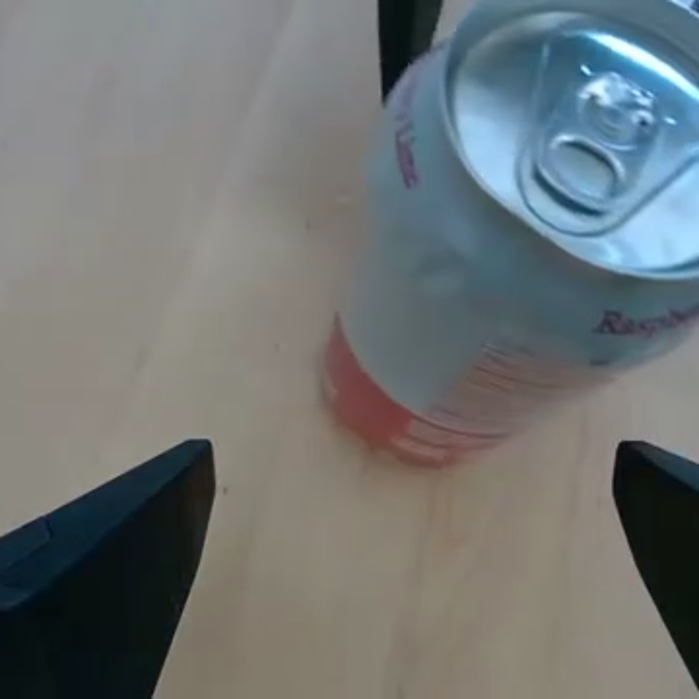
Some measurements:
Prompt: Robot, is the can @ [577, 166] under 110 mm from your finger tips? Yes or no?
Response: yes

